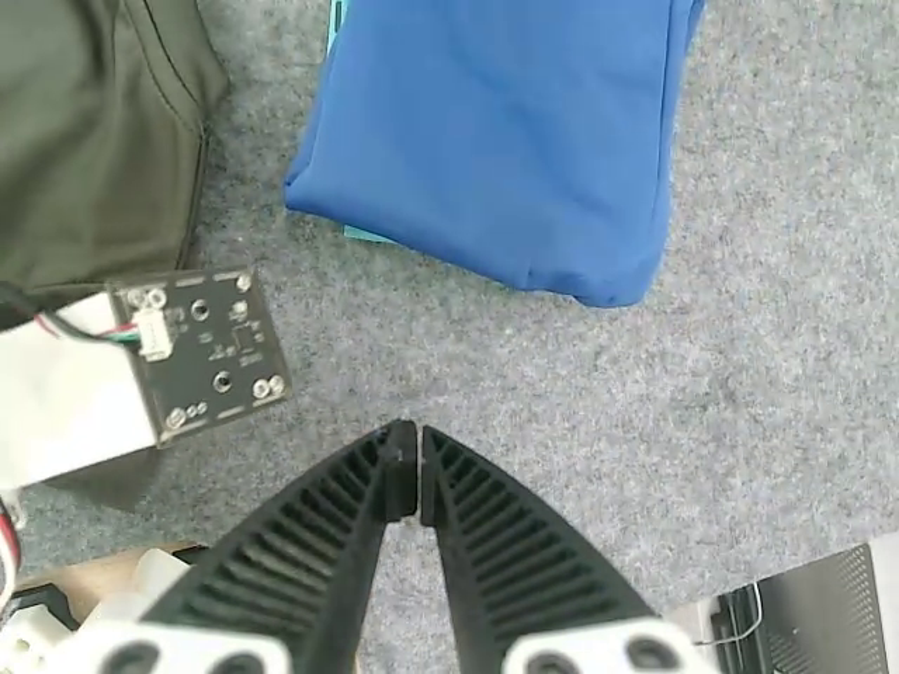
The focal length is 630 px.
Q: From the camera, how far is the small circuit board?
A: ~16.8 centimeters
Q: Would a ruler show the small circuit board as wider than 5 centimeters? Yes or no?
A: no
